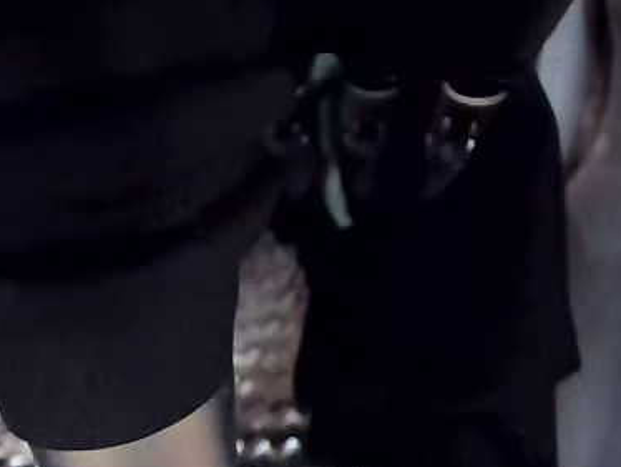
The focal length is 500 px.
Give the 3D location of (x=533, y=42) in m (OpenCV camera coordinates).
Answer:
(0.032, -0.027, 0.069)

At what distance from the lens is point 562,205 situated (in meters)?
0.112

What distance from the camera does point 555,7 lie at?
62mm

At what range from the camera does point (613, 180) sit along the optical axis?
0.406ft

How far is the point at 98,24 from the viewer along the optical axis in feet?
0.139

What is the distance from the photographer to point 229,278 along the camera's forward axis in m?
0.063

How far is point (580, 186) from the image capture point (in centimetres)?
12.8

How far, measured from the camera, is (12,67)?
0.042 m

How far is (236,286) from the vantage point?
2.58 inches

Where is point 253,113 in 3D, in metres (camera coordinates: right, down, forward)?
(-0.006, -0.013, 0.057)
